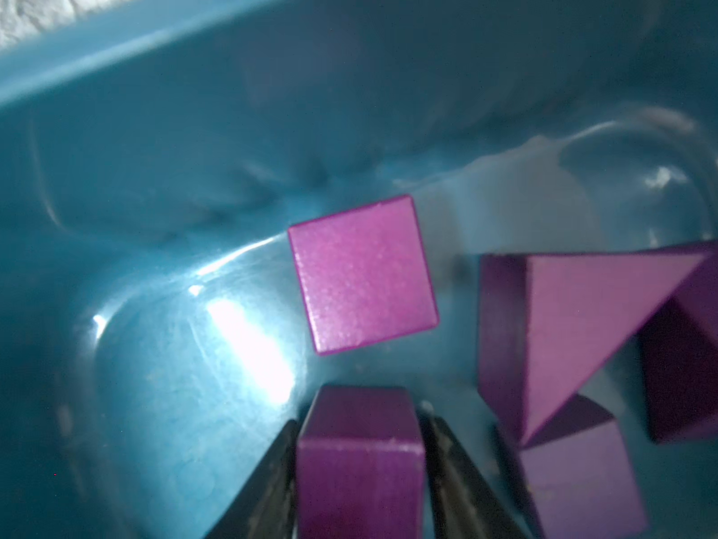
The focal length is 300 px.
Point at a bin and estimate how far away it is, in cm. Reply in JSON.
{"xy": [140, 139], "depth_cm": 5.3}
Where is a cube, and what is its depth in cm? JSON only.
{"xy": [361, 276], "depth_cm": 6.7}
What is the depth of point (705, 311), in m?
0.076
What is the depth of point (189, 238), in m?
0.093
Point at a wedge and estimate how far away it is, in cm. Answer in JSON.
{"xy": [582, 326], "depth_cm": 6.5}
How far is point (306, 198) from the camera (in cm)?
9.4
